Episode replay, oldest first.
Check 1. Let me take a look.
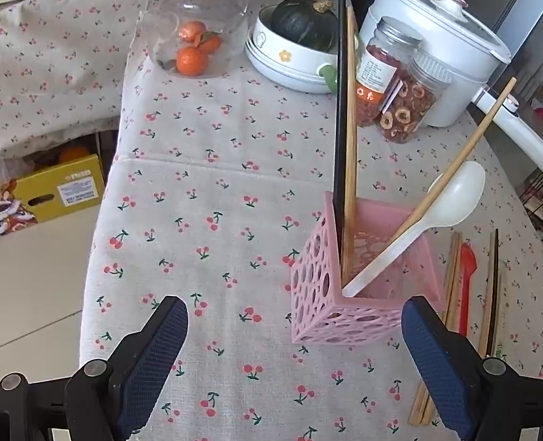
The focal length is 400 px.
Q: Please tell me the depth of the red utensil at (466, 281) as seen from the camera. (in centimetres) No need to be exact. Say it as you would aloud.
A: Thirty-two centimetres.
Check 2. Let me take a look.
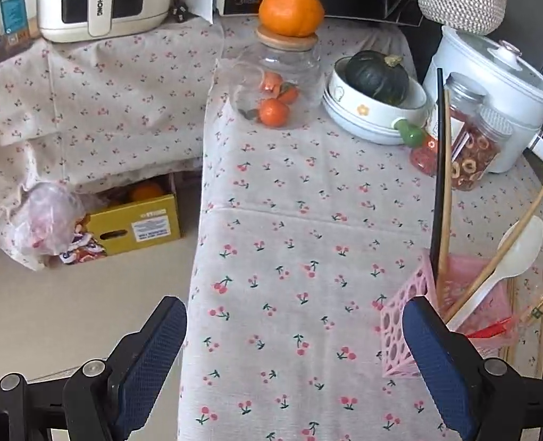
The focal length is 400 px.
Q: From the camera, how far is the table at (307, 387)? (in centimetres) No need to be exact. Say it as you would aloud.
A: Twenty-four centimetres.
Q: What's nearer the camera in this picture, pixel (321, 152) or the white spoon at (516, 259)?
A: The white spoon at (516, 259).
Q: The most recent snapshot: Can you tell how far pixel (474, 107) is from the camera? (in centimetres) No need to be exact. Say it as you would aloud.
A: Thirty-five centimetres.
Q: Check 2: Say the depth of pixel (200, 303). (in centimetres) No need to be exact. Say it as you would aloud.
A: Twenty-eight centimetres.
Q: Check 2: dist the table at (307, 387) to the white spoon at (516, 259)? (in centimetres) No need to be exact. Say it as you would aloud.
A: Twenty centimetres.
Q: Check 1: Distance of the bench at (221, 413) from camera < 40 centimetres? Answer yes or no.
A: Yes.
